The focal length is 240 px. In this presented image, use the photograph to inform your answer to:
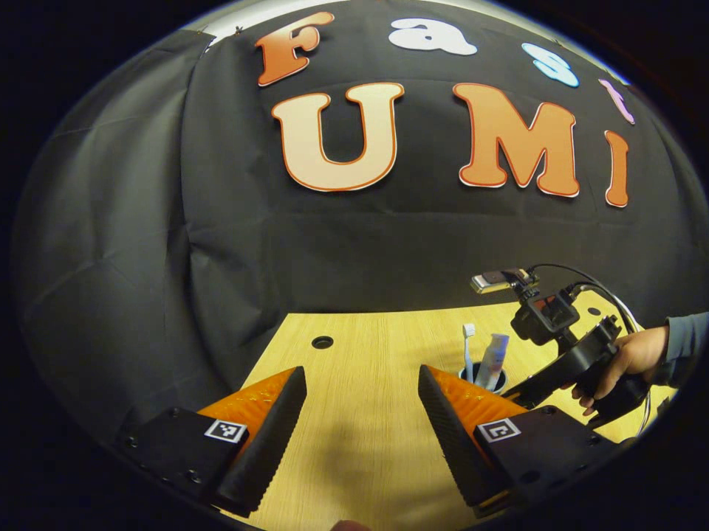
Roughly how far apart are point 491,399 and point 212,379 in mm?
755

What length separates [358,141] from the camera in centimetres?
47.6

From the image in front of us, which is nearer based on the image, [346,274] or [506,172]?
[506,172]

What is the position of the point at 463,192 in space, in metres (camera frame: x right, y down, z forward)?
(0.254, -0.196, 0.489)

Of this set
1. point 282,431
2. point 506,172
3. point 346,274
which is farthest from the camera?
point 346,274

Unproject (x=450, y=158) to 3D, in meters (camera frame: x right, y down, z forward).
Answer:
(0.217, -0.279, 0.457)

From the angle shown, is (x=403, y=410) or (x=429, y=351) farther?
(x=429, y=351)

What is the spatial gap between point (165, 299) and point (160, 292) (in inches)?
1.06

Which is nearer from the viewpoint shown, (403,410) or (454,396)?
(454,396)

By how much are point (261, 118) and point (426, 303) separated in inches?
29.38

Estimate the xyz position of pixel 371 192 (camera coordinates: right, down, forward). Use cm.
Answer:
(3.9, -19.3, 52.7)

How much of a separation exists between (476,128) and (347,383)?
2.321 ft

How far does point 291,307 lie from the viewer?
72.1 cm

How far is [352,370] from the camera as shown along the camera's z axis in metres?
0.479

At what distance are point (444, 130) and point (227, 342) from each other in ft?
2.824

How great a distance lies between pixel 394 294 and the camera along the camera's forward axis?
25.71 inches

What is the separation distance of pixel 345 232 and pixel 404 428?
509 millimetres

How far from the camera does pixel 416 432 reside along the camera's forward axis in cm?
30.0

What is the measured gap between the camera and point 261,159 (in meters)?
0.522

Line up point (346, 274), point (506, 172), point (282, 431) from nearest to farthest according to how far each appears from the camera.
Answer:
point (282, 431) → point (506, 172) → point (346, 274)

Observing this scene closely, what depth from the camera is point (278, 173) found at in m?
0.534

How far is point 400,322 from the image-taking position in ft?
2.090

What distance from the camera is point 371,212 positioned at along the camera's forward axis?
0.549 metres
